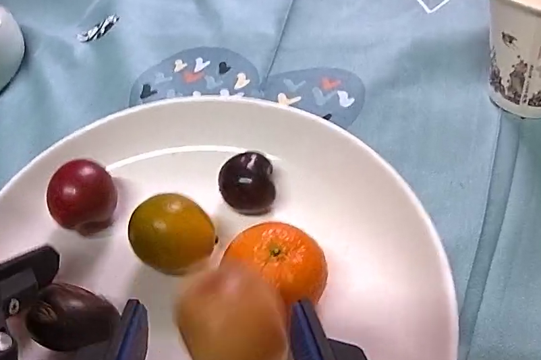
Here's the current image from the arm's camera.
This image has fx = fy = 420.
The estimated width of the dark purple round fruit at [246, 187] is 2.8cm.
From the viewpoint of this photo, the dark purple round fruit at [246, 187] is 20.9cm away.
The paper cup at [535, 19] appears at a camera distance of 17.3cm.
